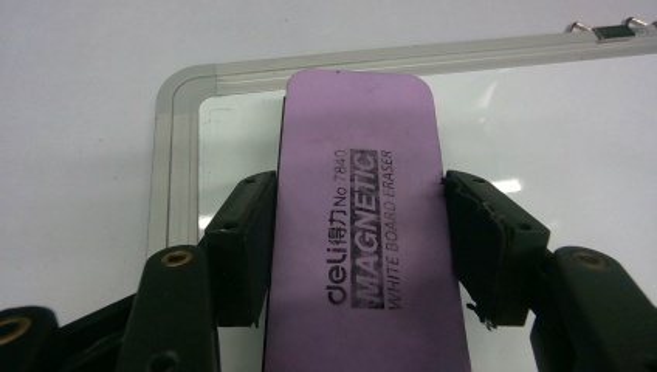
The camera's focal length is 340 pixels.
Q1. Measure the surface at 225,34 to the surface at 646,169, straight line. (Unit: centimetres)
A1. Around 20.0 centimeters, point to point.

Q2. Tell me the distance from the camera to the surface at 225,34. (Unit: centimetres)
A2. 17.3 centimeters from the camera.

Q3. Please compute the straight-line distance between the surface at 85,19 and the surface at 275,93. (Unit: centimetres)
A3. roughly 12.0 centimeters

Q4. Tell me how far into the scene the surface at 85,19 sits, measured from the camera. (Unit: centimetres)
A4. Its depth is about 17.6 centimeters.

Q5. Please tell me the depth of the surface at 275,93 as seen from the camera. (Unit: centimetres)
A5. Around 14.5 centimeters.

